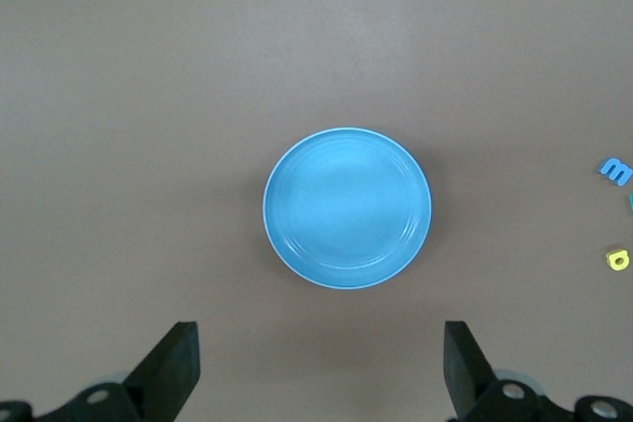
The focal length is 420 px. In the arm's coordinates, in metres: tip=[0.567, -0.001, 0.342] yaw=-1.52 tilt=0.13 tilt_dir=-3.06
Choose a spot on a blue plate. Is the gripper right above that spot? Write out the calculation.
Blue plate: pixel (349, 203)
Spot straight below the gripper: (338, 162)
Error right in the picture ≈ 0.011 m
Error up in the picture ≈ -0.051 m
Picture right, in the arm's axes = (cos(yaw), sin(yaw)) = (cos(-1.52), sin(-1.52)) = (0.051, -0.999)
Picture up, in the arm's axes = (-sin(yaw), cos(yaw)) = (0.999, 0.051)
Move = error right × picture right + error up × picture up = 0.011 × (0.051, -0.999) + (-0.051) × (0.999, 0.051) = (-0.050, -0.014) m
New position = tip + move = (0.567, -0.001) + (-0.050, -0.014) = (0.517, -0.015) m
Length of the move = √((-0.050)² + (-0.014)²) = 0.052 m
Lined up (within 0.02 m)? 0.052 ≥ 0.02, so no
